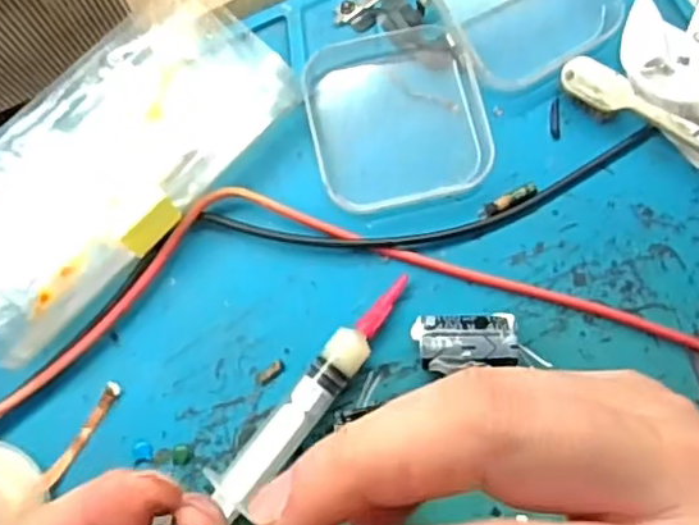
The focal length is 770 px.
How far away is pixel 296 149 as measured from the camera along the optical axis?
0.288m

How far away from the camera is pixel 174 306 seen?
0.282 meters

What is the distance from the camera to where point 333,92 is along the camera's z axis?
289 millimetres

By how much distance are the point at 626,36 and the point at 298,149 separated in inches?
5.22

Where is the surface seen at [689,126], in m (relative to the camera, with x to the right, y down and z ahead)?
(0.123, -0.050, 0.270)

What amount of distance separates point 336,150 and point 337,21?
5.2cm

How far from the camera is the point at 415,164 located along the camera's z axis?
11.25 inches

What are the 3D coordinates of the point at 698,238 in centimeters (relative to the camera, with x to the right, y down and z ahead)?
(12.8, -1.0, 27.9)

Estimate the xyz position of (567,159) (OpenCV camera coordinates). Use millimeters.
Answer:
(82, -40, 285)

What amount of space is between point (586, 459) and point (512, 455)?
15 millimetres

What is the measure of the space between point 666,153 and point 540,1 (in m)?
0.075

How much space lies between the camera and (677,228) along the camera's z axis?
0.280 m

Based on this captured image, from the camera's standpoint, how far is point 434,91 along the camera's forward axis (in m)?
0.289

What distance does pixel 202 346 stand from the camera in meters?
0.279

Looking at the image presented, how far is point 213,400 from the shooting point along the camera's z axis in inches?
10.86

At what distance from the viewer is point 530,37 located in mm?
289

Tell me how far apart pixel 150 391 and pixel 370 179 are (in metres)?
0.106

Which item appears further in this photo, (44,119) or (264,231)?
(264,231)
